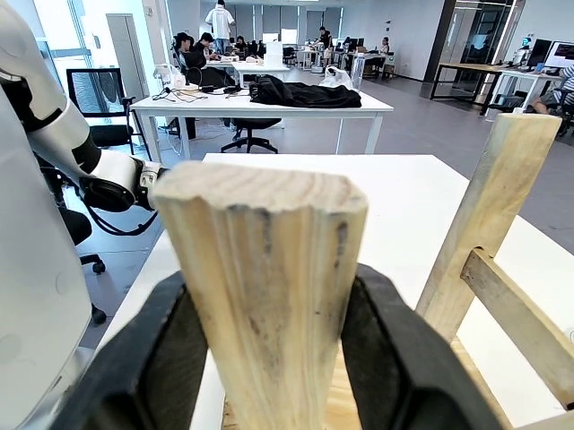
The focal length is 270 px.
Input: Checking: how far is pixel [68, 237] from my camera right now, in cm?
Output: 29.7 cm.
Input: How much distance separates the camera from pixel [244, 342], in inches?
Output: 3.2 in.
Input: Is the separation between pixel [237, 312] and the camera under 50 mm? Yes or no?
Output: No.
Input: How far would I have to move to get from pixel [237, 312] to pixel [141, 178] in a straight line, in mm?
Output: 399 mm.
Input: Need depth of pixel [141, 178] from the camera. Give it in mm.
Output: 404 mm.
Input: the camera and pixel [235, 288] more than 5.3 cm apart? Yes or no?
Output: Yes.
